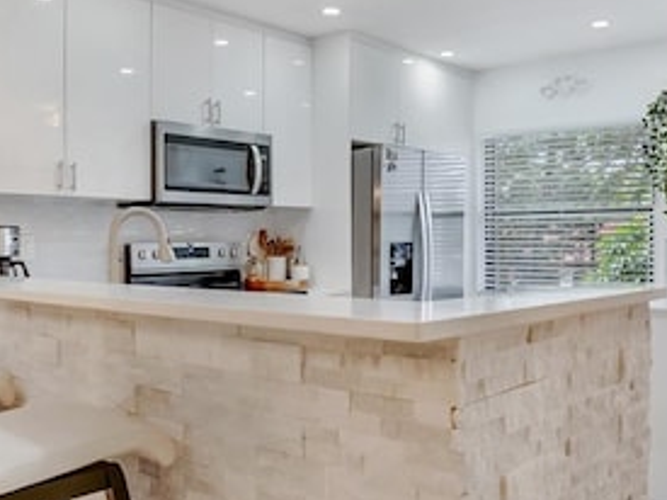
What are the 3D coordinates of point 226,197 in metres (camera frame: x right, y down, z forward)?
(-0.57, -0.29, 4.17)

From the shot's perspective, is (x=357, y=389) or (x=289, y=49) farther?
(x=289, y=49)

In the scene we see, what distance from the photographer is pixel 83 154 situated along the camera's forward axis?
11.9 ft

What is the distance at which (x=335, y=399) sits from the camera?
4.66 ft

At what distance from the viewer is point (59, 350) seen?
2115mm

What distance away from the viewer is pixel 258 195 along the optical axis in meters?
4.34

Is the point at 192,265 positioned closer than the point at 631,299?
No

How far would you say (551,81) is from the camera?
205 inches

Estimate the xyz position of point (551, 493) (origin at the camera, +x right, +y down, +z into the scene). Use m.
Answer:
(0.46, 0.51, 1.54)

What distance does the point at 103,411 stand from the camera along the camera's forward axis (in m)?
1.82

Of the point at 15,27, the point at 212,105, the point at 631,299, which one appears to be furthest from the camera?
the point at 212,105

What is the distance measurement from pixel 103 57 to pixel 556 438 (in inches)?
116

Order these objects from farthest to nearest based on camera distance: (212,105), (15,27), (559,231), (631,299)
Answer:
1. (559,231)
2. (212,105)
3. (15,27)
4. (631,299)

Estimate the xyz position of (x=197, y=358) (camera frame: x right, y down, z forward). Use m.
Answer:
(-0.30, 0.24, 1.69)

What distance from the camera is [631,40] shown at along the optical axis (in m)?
4.66

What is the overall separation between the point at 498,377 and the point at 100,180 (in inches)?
109

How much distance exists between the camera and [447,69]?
540 cm

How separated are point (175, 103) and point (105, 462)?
2.62 metres

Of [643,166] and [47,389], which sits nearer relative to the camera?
[47,389]

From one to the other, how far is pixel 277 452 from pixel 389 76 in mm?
3690

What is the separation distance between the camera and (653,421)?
10.1 feet

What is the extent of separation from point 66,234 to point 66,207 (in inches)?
5.3

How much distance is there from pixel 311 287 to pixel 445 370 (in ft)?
11.3
